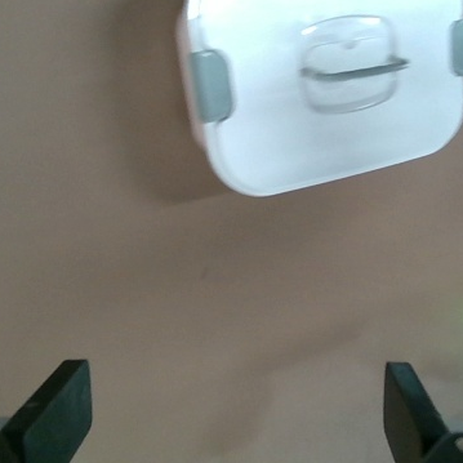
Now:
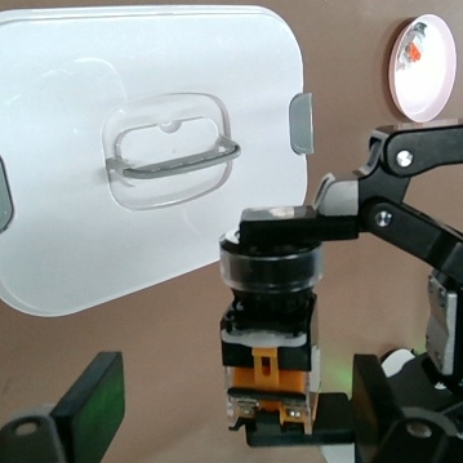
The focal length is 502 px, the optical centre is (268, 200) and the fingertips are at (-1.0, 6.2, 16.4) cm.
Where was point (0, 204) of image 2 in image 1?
[228, 96]
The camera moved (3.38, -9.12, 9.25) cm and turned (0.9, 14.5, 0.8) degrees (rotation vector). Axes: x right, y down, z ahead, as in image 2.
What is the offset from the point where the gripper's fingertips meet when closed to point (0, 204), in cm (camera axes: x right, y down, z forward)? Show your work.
Same point in image 1: (228, 96)
Lens distortion: small
Without the rotation = (228, 96) rotated by (-0.9, -14.5, -0.8) degrees = (93, 100)
Disparity in y = 100 - 204 = -104 px
Pixels from centre = 100 - 200 = -100 px
Depth = (focal length · move down - pixels from centre · move ahead) / disparity = (502 · (-9.12) - (-100) · 9.25) / (-104) = (-4578.24 - (-925)) / (-104) = -3653.24 / (-104) = 35.1 cm
Right of the camera ≈ -18.9 cm
Down from the camera ≈ 0.3 cm
From the fingertips = (right, down, depth) - fingertips = (-18.9, 0.3, 35.1) - (-1.0, 6.2, 16.4) = (-17.9, -5.9, 18.7) cm
Between the fingers? no
